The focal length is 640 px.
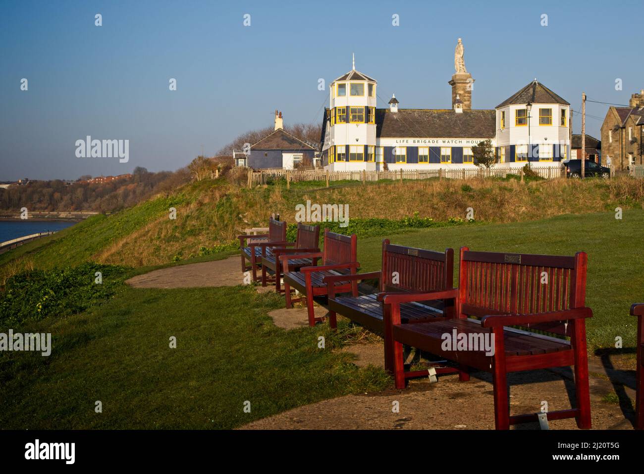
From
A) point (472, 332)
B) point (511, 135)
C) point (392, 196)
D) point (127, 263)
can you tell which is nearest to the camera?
point (472, 332)

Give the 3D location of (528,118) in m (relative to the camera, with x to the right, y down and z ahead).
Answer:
(15.64, -8.97, 48.38)

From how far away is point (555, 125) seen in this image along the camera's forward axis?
48906mm

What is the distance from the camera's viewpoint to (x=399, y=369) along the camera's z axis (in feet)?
18.3

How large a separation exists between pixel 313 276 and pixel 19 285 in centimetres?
979

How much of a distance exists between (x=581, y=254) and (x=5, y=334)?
8404 mm

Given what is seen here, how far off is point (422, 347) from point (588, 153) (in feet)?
252

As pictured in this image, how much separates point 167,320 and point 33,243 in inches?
1702

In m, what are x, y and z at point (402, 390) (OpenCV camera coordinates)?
(0.70, 1.34, 5.55)

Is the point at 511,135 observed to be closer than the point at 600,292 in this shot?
No

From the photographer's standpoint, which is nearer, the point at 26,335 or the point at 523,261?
the point at 523,261

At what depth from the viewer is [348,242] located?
8.85 m

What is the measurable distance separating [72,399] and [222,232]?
20839 mm

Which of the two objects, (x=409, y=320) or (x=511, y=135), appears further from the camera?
(x=511, y=135)

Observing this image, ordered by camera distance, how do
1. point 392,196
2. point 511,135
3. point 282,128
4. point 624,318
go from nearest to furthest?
point 624,318
point 392,196
point 511,135
point 282,128

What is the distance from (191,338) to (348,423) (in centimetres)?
398

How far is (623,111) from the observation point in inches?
2648

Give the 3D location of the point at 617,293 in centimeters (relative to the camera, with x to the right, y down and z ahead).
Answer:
(415, 79, 898)

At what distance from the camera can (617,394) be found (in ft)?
16.8

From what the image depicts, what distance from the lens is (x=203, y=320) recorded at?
944 cm

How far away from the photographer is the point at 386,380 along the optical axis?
19.0 feet

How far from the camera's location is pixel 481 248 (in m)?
15.4
